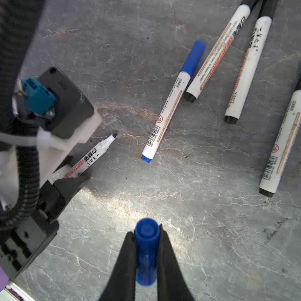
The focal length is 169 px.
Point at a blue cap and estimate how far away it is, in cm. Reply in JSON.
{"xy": [146, 253], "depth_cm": 8.2}
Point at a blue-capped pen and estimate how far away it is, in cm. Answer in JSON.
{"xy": [169, 109], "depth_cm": 18.7}
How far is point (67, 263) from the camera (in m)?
0.233
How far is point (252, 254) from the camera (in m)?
0.184
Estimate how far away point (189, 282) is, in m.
0.199
